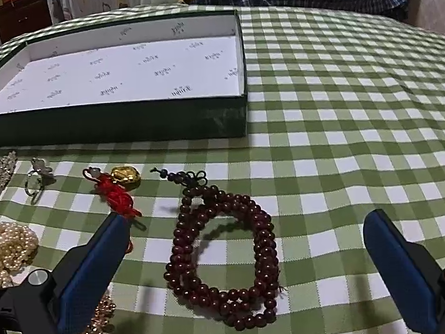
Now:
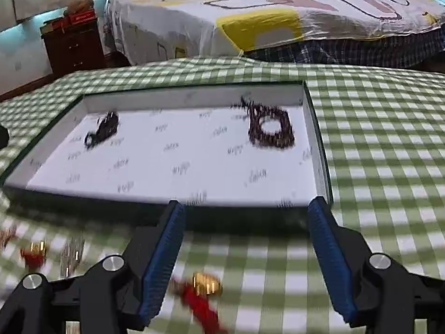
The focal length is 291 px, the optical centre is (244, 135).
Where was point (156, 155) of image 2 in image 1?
[89, 80]
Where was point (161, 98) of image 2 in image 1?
[96, 37]
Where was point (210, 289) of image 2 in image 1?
[127, 179]
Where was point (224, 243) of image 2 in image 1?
[145, 146]
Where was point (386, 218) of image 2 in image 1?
[313, 116]
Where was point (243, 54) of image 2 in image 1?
[183, 1]
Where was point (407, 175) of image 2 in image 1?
[337, 83]
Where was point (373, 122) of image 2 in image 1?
[304, 44]
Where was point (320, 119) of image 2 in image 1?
[251, 42]
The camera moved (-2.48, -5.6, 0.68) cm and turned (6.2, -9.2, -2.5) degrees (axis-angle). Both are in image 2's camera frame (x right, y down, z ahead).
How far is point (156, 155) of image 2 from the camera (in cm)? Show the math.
In image 1: (89, 80)
Lens distortion: too large to triangulate
Depth ~ 30.6 cm
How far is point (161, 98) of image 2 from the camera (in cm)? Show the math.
In image 1: (96, 37)
Lens distortion: too large to triangulate
Depth ~ 38.8 cm
